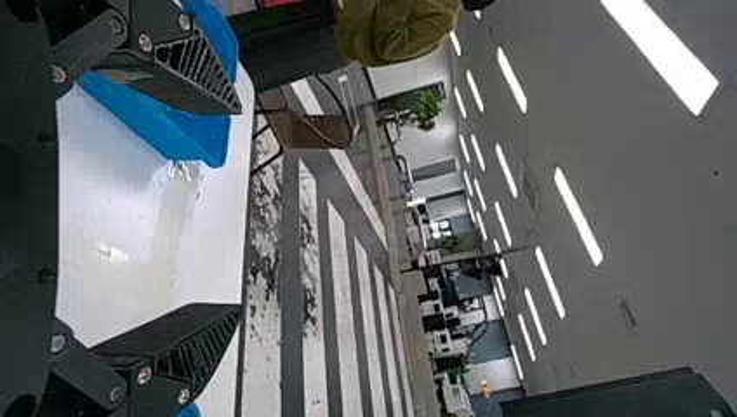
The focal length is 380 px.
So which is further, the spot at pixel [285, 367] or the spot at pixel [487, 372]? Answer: spot at pixel [487, 372]
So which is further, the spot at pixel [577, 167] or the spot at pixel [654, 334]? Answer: spot at pixel [577, 167]
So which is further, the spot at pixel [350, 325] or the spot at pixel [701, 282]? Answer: spot at pixel [350, 325]
